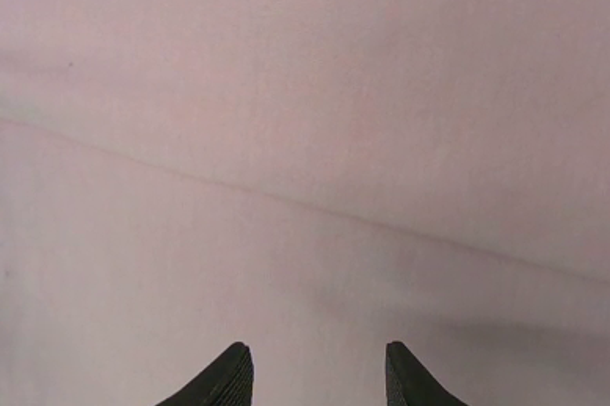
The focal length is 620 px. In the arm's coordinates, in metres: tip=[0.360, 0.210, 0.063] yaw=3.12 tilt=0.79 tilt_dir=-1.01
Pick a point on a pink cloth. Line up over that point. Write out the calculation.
Pink cloth: pixel (515, 134)
Where the gripper would land: (388, 311)
Offset right in the picture ≈ 0.035 m
Offset up in the picture ≈ 0.052 m
Picture right, in the arm's axes = (cos(yaw), sin(yaw)) = (cos(3.12), sin(3.12)) = (-1.000, 0.022)
Picture up, in the arm's axes = (-sin(yaw), cos(yaw)) = (-0.022, -1.000)
Move = offset right × picture right + offset up × picture up = 0.035 × (-1.000, 0.022) + 0.052 × (-0.022, -1.000) = (-0.036, -0.051) m
Goal = tip + move = (0.360, 0.210) + (-0.036, -0.051) = (0.324, 0.159) m
Distance to move = √((-0.036)² + (-0.051)²) = 0.062 m
Lined up before the move (within 0.02 m)? 0.062 ≥ 0.02, so no
